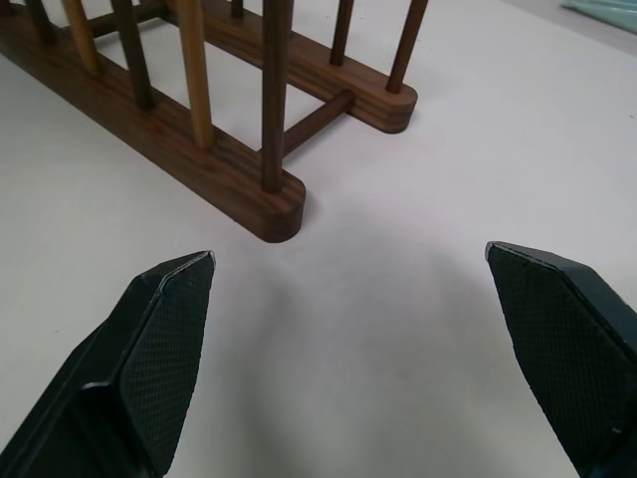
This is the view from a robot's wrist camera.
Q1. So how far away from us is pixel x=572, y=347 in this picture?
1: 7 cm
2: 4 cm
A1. 1

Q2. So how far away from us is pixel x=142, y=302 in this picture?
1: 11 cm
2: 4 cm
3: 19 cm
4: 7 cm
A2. 4

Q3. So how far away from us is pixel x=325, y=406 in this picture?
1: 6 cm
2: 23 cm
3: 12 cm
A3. 3

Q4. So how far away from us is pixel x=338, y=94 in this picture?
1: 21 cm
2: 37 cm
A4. 1

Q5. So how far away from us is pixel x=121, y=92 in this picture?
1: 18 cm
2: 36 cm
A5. 1

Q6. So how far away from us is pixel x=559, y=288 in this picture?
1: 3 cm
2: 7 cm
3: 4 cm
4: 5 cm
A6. 2

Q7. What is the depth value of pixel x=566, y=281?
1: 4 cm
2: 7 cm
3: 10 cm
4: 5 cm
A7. 2

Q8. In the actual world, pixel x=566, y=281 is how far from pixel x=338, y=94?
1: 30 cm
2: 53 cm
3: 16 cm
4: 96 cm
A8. 3

